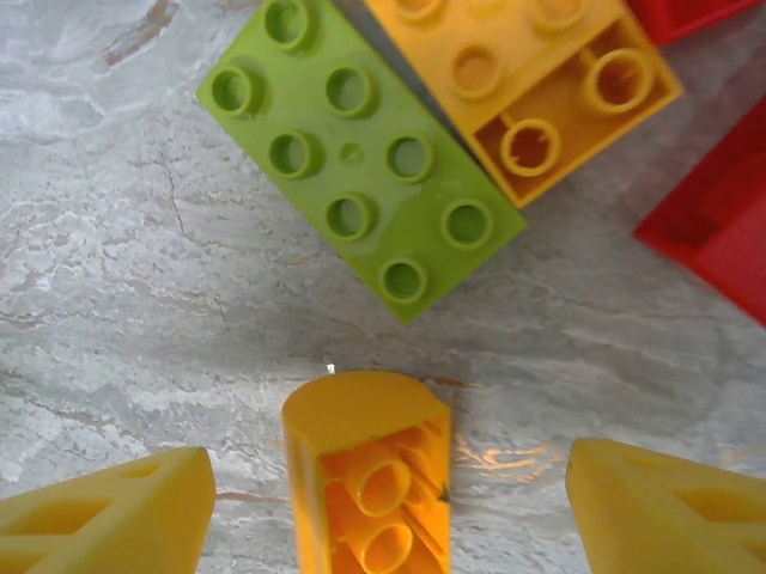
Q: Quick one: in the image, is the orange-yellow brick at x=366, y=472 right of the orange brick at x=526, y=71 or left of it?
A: left
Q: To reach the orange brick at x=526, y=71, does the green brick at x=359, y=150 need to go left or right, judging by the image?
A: right
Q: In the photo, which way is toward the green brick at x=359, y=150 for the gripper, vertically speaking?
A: up
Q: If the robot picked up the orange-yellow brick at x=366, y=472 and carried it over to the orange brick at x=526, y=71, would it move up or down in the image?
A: up
